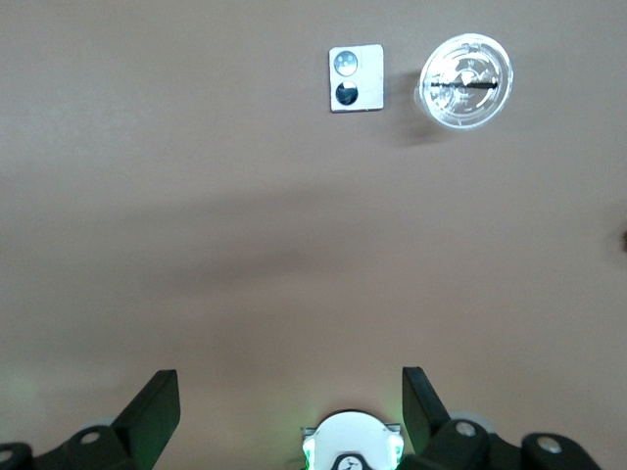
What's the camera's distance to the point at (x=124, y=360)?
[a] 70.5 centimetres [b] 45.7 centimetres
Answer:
a
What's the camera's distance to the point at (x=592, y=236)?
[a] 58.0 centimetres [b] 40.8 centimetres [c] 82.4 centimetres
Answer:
a
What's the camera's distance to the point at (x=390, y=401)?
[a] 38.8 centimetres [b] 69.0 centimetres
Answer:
b
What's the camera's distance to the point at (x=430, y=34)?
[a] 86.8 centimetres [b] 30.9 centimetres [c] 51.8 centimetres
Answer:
c
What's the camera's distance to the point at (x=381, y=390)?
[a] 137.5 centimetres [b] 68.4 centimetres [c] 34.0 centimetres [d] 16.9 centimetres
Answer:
b
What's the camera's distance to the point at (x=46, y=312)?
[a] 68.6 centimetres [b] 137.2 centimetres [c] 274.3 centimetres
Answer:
a
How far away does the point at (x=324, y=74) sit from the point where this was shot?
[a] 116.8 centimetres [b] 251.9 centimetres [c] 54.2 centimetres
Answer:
c
